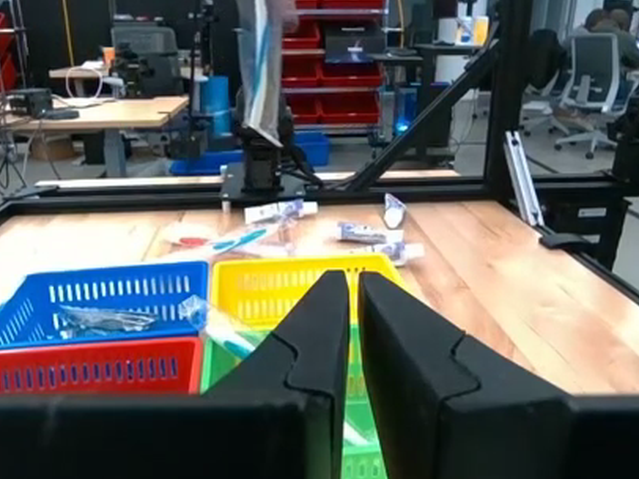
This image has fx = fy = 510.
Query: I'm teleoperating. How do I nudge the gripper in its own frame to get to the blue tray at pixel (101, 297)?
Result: Left: 183 mm / down: 156 mm / forward: 276 mm.
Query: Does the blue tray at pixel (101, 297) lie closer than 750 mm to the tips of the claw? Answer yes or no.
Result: Yes.
